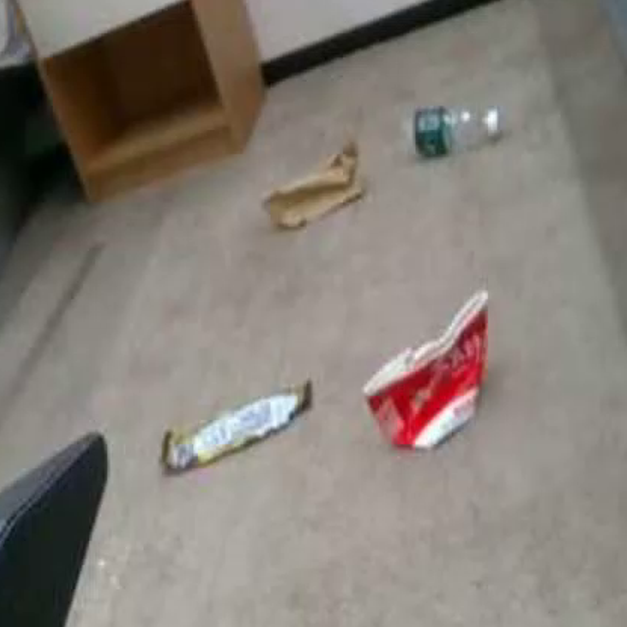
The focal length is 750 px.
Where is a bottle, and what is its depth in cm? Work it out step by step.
Location: (455, 129)
Opposite edges: (410, 132), (500, 132)
Size in the image = 500 − 410 = 90 px
Physical size ≈ 15.7 cm
Distance from the camera = focal length × physical size ÷ size in the image = 750 × 15.7 ÷ 90 = 130.8 cm
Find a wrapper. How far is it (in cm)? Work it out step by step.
Location: (233, 426)
Opposite edges: (162, 458), (309, 402)
Size in the image = √((309 − 162)² + (458 − 402)²) = 157 px
Physical size ≈ 20.1 cm
Distance from the camera = focal length × physical size ÷ size in the image = 750 × 20.1 ÷ 157 = 96.0 cm
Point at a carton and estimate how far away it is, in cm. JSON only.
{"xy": [431, 382], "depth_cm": 82.9}
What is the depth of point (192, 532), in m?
0.87
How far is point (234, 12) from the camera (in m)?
1.77
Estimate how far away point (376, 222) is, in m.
1.24
